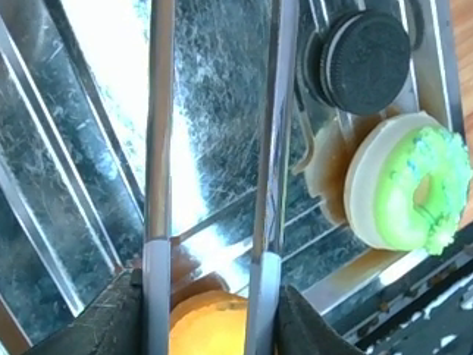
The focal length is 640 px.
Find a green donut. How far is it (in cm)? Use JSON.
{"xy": [416, 223], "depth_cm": 30.7}
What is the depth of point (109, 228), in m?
0.263
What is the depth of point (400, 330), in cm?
38.4
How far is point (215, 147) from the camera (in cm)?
27.5
